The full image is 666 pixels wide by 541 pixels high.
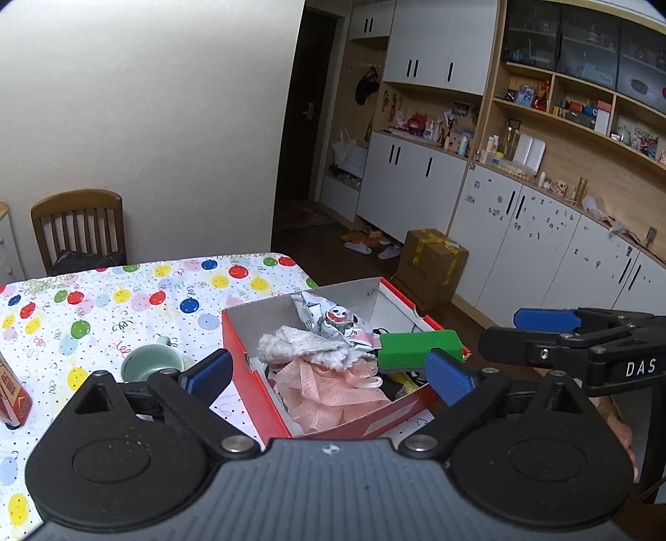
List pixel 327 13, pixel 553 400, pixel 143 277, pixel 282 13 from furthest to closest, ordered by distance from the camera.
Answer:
1. pixel 327 13
2. pixel 282 13
3. pixel 143 277
4. pixel 553 400

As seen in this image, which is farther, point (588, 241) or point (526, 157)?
point (526, 157)

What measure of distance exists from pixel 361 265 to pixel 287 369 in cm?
199.9

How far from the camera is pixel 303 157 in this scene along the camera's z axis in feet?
9.776

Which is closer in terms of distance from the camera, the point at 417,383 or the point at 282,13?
the point at 417,383

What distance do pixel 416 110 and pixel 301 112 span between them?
1.105 m

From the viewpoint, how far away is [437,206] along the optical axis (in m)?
1.983

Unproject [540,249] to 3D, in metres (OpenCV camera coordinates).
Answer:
(1.160, -0.157, 1.428)

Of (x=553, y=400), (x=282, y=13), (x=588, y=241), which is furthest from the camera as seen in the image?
(x=588, y=241)

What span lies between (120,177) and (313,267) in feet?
4.656

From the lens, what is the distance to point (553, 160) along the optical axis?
1.468 meters

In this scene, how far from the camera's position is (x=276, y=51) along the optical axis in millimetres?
1026

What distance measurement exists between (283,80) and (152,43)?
57.8cm

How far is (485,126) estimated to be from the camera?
62.57 inches

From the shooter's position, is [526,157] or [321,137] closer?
[526,157]

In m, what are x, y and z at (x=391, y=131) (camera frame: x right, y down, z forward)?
(0.503, -1.199, 2.319)

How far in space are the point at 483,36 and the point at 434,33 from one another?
1.321 ft

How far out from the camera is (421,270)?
187.2cm

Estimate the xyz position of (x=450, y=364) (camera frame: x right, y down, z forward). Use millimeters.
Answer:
(46, 33, 109)

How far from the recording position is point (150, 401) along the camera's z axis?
8.1 cm

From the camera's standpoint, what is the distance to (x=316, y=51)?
2403 mm

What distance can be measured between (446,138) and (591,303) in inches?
60.06

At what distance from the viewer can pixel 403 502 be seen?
41 mm
